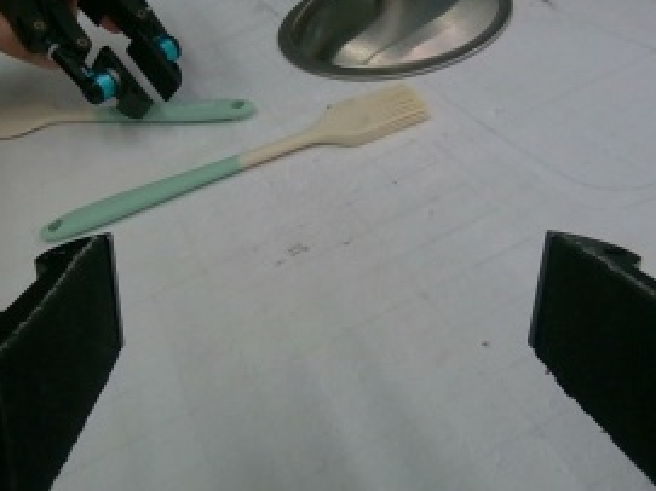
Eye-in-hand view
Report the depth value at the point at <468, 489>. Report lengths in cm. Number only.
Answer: 15.5
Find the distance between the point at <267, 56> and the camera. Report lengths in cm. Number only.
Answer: 34.0
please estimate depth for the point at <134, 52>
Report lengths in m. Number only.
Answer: 0.302
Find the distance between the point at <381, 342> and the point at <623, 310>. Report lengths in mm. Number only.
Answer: 112
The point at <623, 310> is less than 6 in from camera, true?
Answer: yes
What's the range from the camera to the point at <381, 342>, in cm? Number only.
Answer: 18.9
